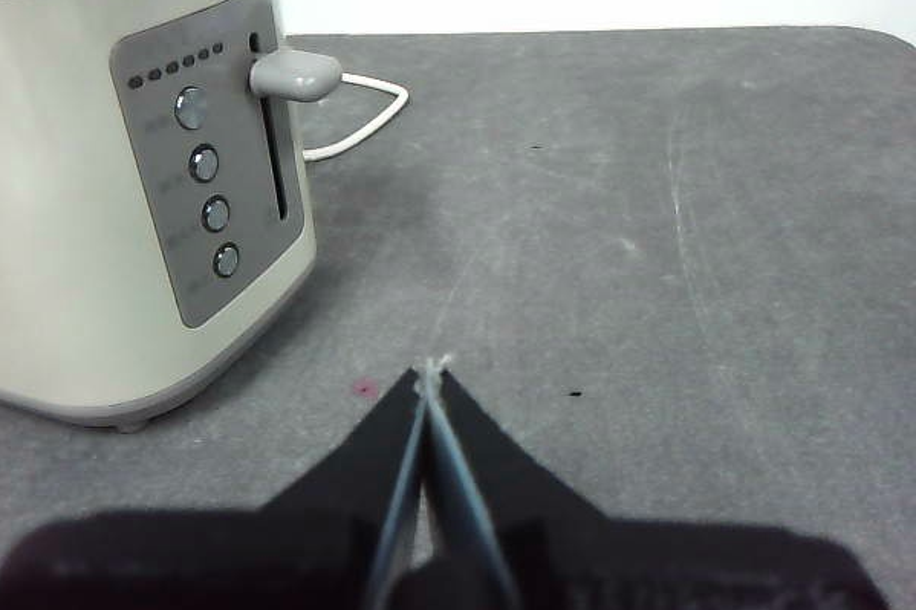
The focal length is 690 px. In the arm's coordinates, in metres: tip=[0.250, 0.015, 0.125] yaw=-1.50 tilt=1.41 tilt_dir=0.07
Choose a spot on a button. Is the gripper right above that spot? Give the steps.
Button: at (190, 109)
Where the gripper would land: below the picture
Offset right in the picture ≈ -0.084 m
Offset up in the picture ≈ 0.125 m
Picture right, in the arm's axes = (cos(yaw), sin(yaw)) = (cos(-1.50), sin(-1.50)) = (0.071, -0.997)
Picture up, in the arm's axes = (-sin(yaw), cos(yaw)) = (0.997, 0.071)
Move = offset right × picture right + offset up × picture up = -0.084 × (0.071, -0.997) + 0.125 × (0.997, 0.071) = (0.119, 0.093) m
Goal = tip + move = (0.250, 0.015) + (0.119, 0.093) = (0.369, 0.108) m
Length of the move = √(0.119² + 0.093²) = 0.151 m
Lined up (within 0.02 m)? 0.151 ≥ 0.02, so no
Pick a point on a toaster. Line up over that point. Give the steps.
Toaster: at (104, 175)
Where the gripper would land: below the picture
Offset right in the picture ≈ -0.103 m
Offset up in the picture ≈ 0.093 m
Picture right, in the arm's axes = (cos(yaw), sin(yaw)) = (cos(-1.50), sin(-1.50)) = (0.071, -0.997)
Picture up, in the arm's axes = (-sin(yaw), cos(yaw)) = (0.997, 0.071)
Move = offset right × picture right + offset up × picture up = -0.103 × (0.071, -0.997) + 0.093 × (0.997, 0.071) = (0.085, 0.109) m
Goal = tip + move = (0.250, 0.015) + (0.085, 0.109) = (0.335, 0.124) m
Length of the move = √(0.085² + 0.109²) = 0.138 m
Already lined up (within 0.02 m)? 0.138 ≥ 0.02, so no
